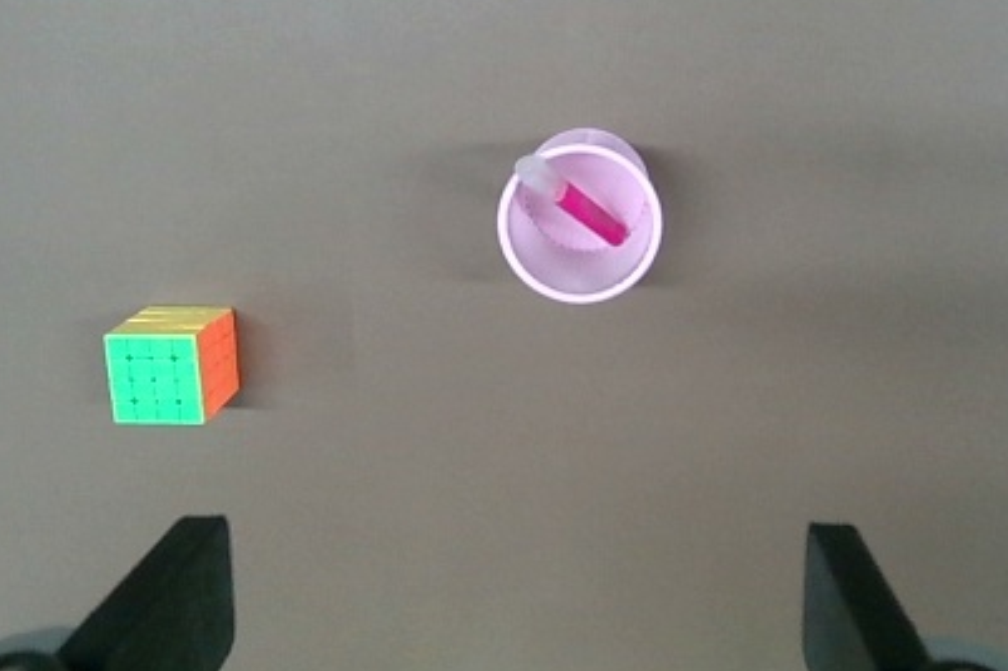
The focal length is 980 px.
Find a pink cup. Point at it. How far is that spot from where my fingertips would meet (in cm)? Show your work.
Where the fingertips would meet: at (518, 582), depth ≈ 16.4 cm
Pink cup: at (549, 247), depth ≈ 61.4 cm
Ahead = object depth − fingertip depth = 61.4 − 16.4 = 45.0 cm
Right of the fingertips ≈ -0.9 cm
Down from the fingertips ≈ -4.1 cm
Straight-line distance = √(ahead² + right² + down²) = √(45.0² + (-0.9)² + (-4.1)²) = 45.2 cm
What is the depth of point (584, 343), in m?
0.654
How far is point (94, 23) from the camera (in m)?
0.627
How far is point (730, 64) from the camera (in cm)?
61.2
